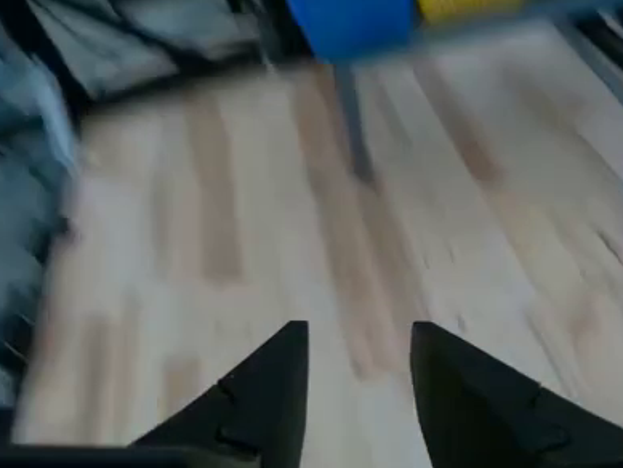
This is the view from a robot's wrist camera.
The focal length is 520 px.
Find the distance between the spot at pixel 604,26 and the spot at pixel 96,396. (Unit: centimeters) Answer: Looks like 76.3 centimetres.
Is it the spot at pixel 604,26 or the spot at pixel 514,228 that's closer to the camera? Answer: The spot at pixel 514,228 is the nearer one.
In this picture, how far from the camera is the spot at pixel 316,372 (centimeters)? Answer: I'd estimate 45.6 centimetres.
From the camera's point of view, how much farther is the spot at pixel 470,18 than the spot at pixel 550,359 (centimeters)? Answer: Depth difference is 7.7 centimetres.
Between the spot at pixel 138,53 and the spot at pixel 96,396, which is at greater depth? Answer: Probably the spot at pixel 138,53.
